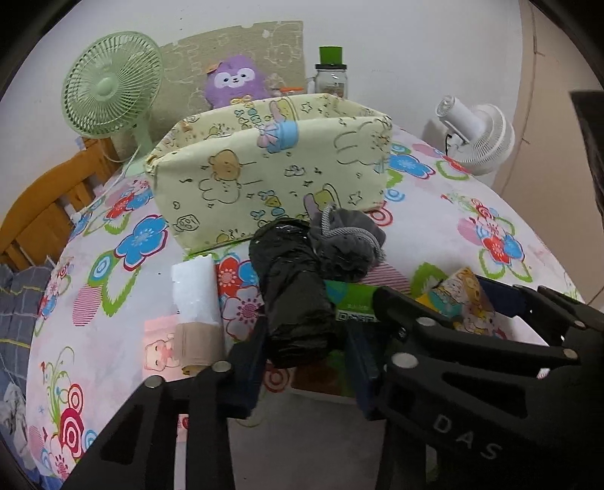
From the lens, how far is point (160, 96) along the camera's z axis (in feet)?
1.28

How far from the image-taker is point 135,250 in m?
0.21

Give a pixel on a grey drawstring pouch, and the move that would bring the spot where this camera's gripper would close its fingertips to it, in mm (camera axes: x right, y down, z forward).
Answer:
(347, 245), offset (28, -46, 18)

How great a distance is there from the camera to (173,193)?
0.14m

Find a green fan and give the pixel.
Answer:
(110, 87)

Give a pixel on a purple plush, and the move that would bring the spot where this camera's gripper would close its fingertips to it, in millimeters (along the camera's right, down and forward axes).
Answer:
(234,79), offset (-151, -434, 238)

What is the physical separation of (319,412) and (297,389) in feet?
0.09

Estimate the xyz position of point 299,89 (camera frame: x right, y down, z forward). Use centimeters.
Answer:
(-1.1, -38.9, 41.1)

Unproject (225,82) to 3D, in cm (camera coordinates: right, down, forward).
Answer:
(-17.0, -39.1, 36.7)

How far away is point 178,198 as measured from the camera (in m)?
0.15

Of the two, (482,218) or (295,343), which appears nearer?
(295,343)

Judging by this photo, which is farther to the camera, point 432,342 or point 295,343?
point 295,343

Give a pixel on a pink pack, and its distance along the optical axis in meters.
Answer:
[159, 347], 0.132 meters

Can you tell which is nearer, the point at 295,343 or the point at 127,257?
the point at 295,343

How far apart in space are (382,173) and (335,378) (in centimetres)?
16.9

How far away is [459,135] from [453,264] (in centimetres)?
65.5

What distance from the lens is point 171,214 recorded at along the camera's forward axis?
0.15 meters

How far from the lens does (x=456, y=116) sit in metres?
0.48

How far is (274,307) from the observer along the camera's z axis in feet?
0.36

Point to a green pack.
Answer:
(351, 302)

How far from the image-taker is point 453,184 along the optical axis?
0.27 metres

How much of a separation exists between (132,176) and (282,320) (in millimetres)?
485

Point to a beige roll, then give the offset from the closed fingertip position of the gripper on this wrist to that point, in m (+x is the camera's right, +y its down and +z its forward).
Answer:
(200,343), offset (-0.063, 0.014, -0.005)
